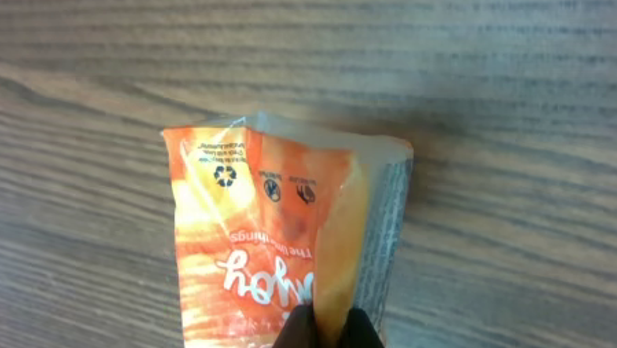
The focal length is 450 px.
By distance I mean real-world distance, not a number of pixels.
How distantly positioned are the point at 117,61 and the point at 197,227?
0.106 m

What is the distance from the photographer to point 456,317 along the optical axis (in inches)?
6.41

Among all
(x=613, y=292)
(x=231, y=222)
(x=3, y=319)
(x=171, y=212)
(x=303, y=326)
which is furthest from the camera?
(x=3, y=319)

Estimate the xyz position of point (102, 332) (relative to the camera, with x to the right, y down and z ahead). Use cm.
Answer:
(-9.4, 7.2, 21.0)

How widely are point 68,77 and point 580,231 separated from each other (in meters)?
0.214

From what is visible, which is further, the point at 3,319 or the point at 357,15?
the point at 3,319

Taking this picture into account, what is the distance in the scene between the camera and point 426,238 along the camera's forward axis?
16.3 cm

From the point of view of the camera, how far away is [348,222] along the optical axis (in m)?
0.084

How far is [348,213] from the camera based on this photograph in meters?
0.083

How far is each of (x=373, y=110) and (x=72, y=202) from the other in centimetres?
14.1

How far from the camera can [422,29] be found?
15.5 cm

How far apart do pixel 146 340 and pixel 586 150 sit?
0.194 metres

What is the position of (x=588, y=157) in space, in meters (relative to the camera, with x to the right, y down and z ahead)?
(0.095, -0.006, 0.144)

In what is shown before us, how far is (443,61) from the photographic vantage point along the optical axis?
15.4 cm

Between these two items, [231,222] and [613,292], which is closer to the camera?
[231,222]

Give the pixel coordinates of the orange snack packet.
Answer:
[259,231]

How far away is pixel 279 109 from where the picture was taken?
0.173 m

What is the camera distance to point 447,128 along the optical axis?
15.6cm
